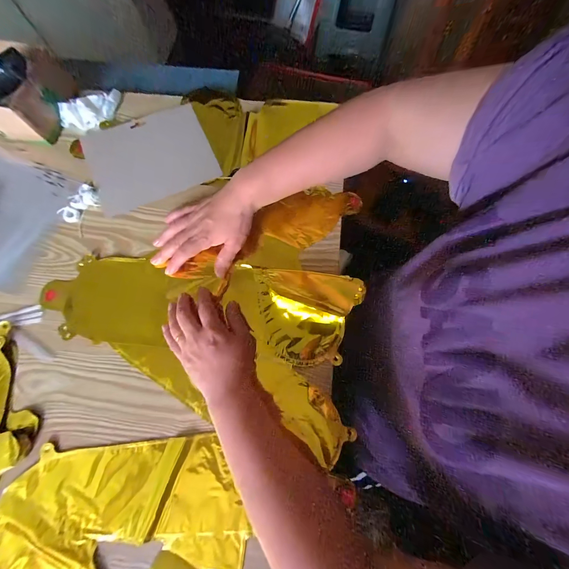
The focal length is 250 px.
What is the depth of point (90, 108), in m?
0.428
